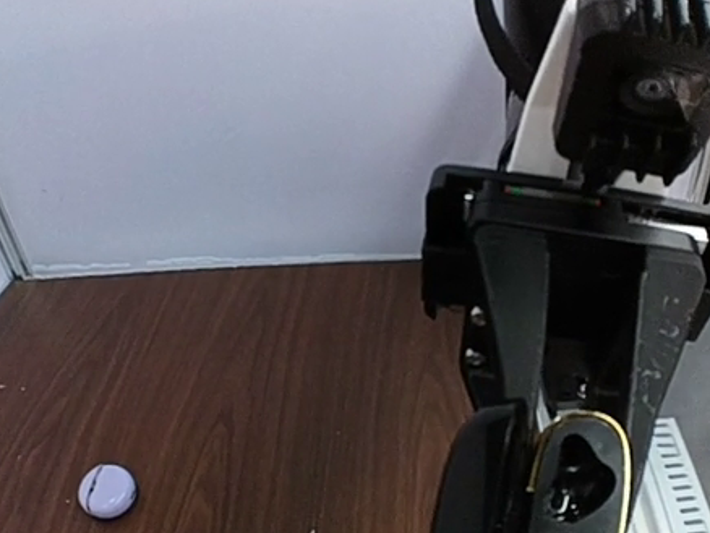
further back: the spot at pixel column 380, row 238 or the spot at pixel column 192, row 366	The spot at pixel column 380, row 238.
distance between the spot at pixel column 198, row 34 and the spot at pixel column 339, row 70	17 cm.
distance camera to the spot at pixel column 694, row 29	8 cm.
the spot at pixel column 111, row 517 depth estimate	38 cm.
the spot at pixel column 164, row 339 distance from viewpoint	58 cm.
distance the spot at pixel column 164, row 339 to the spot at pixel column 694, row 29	58 cm.
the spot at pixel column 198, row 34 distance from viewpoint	58 cm.
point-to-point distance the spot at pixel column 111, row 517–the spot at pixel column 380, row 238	48 cm.
